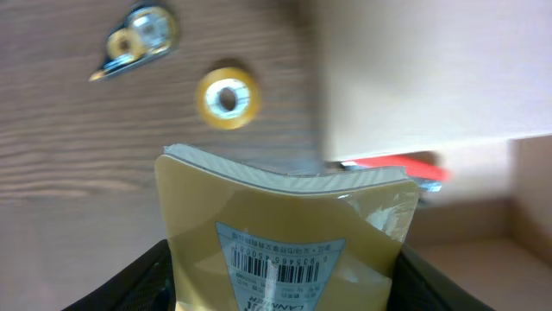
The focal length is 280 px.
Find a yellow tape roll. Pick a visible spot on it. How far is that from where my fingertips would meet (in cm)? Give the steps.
Where the fingertips would meet: at (275, 255), depth ≈ 9.5 cm
Yellow tape roll: at (228, 79), depth ≈ 25.2 cm
Ahead = object depth - fingertip depth = 25.2 - 9.5 = 15.7 cm
Right of the fingertips ≈ -4.3 cm
Down from the fingertips ≈ -10.3 cm
Straight-line distance = √(ahead² + right² + down²) = √(15.7² + (-4.3)² + (-10.3)²) = 19.3 cm
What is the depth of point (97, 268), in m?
0.332
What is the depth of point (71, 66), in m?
0.277
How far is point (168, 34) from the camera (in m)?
0.254
